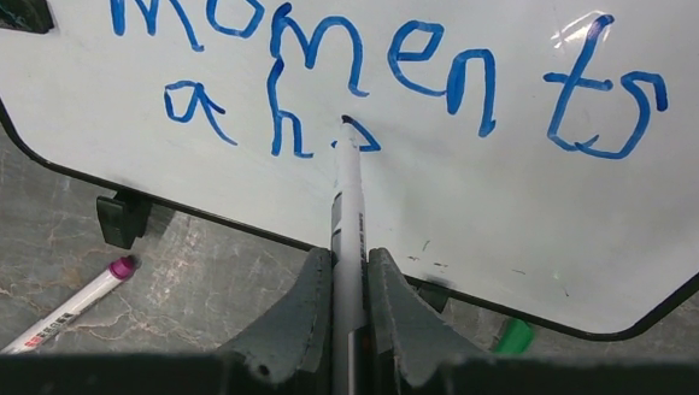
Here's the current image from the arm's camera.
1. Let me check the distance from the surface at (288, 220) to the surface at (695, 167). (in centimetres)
15.5 centimetres
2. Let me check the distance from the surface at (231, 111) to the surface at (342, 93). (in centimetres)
4.6 centimetres
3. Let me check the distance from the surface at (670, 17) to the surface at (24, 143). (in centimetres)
26.1 centimetres
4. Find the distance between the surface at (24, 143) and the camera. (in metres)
0.245 metres
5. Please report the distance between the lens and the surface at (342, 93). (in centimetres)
17.4 centimetres
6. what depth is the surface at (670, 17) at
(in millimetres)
127 millimetres
